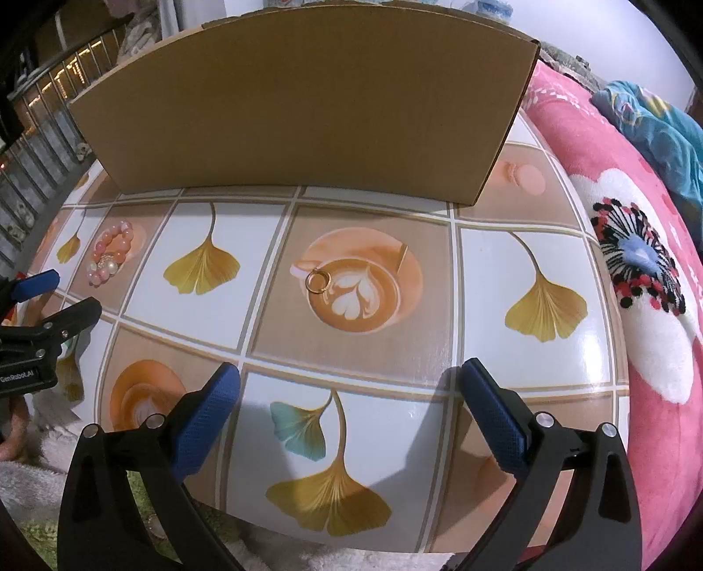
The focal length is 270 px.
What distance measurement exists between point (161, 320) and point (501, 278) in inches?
7.39

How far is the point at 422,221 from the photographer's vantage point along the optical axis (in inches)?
5.92

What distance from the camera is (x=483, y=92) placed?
85 mm

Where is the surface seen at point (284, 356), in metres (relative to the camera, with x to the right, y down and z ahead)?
(-0.029, 0.030, 0.118)

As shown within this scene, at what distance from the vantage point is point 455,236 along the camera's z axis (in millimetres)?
145

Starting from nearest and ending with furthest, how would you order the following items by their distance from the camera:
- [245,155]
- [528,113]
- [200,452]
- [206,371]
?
[200,452], [206,371], [245,155], [528,113]

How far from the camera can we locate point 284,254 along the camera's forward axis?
14.2 centimetres

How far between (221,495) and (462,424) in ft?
0.378

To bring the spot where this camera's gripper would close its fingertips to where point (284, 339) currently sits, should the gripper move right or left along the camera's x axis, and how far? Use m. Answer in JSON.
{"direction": "left", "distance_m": 0.031}

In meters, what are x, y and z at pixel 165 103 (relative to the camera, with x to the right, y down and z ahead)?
(-0.103, -0.106, 0.098)

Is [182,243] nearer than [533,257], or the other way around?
[533,257]

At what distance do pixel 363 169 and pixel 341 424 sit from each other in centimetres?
13.3

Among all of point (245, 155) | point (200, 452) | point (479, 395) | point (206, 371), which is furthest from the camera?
point (245, 155)

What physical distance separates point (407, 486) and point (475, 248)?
126mm

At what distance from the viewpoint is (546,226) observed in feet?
0.438

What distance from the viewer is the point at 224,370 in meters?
0.098

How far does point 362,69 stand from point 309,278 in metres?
0.104

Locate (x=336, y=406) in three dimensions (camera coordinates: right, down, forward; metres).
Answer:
(-0.005, 0.049, 0.108)

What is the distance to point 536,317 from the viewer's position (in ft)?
0.364

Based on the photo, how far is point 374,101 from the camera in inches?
4.02

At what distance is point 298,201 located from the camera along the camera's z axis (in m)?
0.159

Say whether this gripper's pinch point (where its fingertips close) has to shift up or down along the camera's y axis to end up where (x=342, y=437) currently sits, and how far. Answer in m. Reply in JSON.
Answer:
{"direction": "down", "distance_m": 0.025}

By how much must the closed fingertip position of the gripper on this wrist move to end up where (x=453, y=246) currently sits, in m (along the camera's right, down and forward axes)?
(0.057, -0.061, 0.012)

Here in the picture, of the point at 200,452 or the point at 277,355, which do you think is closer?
the point at 200,452

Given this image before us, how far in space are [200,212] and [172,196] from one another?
44 millimetres

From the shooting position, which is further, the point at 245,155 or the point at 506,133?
the point at 245,155

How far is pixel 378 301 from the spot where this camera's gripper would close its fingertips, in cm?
3.4
